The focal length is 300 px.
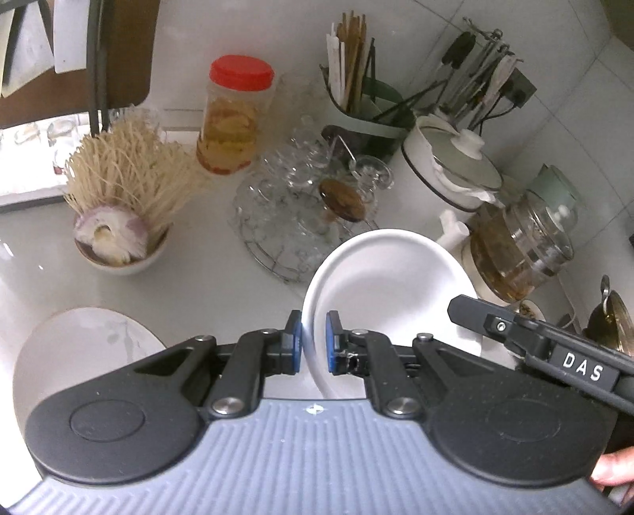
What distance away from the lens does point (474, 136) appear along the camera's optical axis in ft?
1.251

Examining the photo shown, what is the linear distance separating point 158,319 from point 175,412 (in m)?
0.271

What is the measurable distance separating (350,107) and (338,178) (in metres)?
0.161

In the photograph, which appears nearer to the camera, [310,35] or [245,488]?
[245,488]

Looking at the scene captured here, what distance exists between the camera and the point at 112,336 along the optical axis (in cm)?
22.0

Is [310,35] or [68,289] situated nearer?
[68,289]

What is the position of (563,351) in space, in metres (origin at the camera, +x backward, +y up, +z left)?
(-0.088, -0.043, -0.105)

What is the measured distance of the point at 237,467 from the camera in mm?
41

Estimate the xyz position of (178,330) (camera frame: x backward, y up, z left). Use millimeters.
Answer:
(-285, -86, 148)

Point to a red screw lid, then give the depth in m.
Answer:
(241,73), 0.329 m

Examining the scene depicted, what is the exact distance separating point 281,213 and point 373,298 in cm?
16.2

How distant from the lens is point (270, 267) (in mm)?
374

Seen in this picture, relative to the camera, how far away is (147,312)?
0.919 ft

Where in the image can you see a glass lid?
(452, 166)

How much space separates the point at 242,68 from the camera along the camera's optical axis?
1.099 feet

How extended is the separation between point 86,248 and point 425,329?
0.987 feet

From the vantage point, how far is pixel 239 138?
1.342 feet

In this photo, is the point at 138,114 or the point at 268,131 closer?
the point at 138,114

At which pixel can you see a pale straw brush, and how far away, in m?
(119, 190), 0.250 m

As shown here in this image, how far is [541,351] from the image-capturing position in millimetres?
97
